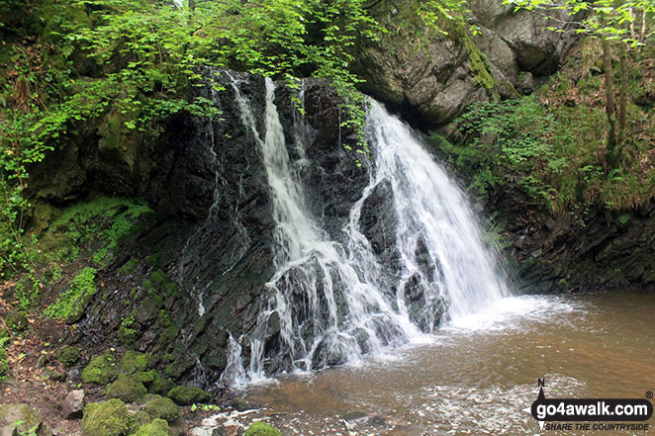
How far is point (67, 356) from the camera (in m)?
4.707
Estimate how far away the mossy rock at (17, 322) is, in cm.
472.7
